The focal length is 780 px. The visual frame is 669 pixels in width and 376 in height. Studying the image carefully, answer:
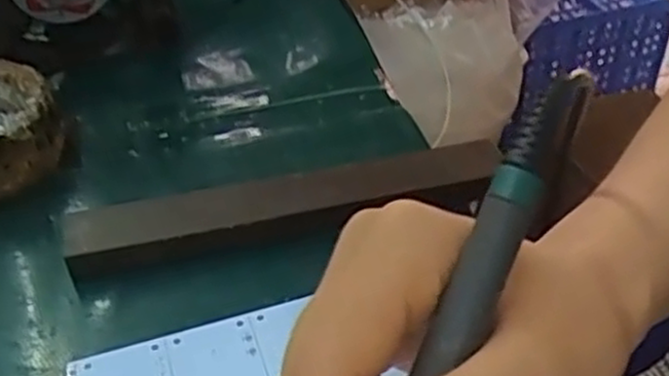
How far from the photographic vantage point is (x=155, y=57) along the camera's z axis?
49.1 centimetres

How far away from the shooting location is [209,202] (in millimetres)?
365

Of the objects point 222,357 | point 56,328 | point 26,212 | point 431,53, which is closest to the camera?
point 222,357

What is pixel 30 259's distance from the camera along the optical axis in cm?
36.2

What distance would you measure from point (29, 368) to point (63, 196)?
0.10 metres

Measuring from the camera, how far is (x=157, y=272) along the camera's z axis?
0.35m

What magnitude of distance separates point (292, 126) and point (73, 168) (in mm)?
117

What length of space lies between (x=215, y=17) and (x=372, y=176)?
0.671ft

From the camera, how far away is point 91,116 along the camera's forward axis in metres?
0.45

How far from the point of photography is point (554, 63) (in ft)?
3.87

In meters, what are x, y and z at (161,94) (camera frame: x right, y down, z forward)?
(-0.102, -0.056, 0.467)

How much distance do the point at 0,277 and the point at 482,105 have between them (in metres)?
0.57

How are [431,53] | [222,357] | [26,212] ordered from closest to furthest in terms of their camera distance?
1. [222,357]
2. [26,212]
3. [431,53]

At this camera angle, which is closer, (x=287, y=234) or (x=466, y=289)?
(x=466, y=289)

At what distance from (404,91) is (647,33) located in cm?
62.7

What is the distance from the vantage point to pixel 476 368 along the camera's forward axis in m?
0.17

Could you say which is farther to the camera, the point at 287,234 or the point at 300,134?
the point at 300,134

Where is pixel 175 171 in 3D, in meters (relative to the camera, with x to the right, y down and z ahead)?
(-0.082, -0.009, 0.410)

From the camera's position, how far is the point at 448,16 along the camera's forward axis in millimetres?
878

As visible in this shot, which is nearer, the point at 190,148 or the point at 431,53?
the point at 190,148

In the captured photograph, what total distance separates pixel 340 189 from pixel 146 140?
0.12 meters

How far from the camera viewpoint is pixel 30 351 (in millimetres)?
321

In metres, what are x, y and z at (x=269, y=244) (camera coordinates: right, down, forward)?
(-0.030, 0.026, 0.359)
